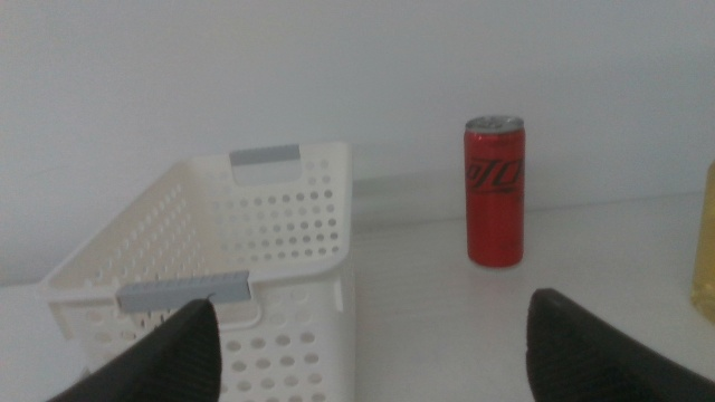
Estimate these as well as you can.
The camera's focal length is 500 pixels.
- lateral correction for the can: right
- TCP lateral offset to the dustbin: left by 86 mm
